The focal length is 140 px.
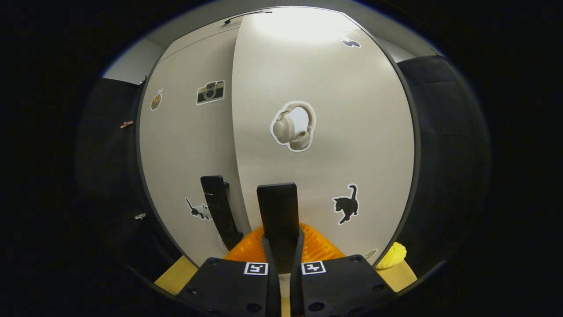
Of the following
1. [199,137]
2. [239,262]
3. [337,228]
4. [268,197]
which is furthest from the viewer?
[199,137]

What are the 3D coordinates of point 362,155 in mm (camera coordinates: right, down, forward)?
(86, -8, 133)

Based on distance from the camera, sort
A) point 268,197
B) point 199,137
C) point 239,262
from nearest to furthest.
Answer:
point 239,262 < point 268,197 < point 199,137

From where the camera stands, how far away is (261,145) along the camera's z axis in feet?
0.443

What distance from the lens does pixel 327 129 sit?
0.424ft

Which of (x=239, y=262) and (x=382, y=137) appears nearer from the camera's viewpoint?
(x=239, y=262)

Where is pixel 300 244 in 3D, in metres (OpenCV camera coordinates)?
(0.014, 0.074, 0.094)

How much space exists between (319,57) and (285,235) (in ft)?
0.694

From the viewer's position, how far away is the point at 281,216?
0.109 metres

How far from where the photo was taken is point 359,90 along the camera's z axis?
11.9cm

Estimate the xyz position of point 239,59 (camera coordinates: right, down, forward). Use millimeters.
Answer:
(-50, -135, 116)

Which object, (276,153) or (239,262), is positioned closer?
(239,262)

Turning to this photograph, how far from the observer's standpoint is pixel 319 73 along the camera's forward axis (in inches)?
4.62

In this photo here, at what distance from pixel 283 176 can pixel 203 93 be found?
0.714 ft

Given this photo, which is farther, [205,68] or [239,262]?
[205,68]

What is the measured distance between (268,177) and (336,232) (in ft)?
0.401

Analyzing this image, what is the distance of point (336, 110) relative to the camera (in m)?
0.126

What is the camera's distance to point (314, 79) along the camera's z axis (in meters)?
0.119

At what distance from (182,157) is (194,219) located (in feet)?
0.503

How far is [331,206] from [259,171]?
0.090m

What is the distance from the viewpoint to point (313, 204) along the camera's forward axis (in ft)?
0.473

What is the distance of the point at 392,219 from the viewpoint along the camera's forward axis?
0.148m

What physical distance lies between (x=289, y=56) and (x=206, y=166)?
224 mm
